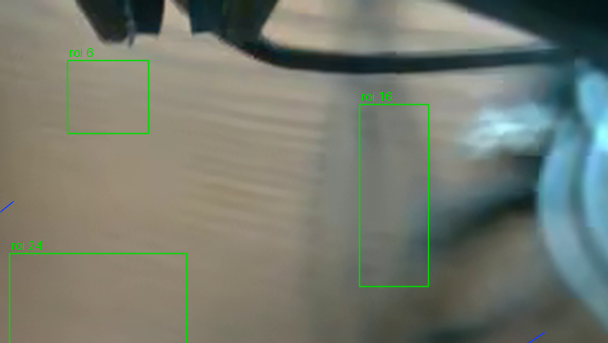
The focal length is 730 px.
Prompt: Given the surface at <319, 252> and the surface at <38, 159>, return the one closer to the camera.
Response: The surface at <319, 252>.

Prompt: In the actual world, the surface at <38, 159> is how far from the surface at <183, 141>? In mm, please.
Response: 77 mm.

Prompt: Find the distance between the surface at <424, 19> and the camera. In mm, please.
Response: 231 mm.

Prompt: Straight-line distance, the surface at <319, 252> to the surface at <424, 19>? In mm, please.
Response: 76 mm.

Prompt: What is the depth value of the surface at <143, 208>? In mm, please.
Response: 264 mm.

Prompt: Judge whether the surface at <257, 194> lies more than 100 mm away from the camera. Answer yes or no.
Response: Yes.

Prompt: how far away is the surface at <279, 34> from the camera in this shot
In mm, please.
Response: 254 mm.

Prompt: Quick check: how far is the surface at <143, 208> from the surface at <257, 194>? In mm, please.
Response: 49 mm.

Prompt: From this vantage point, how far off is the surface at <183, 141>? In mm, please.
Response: 263 mm.

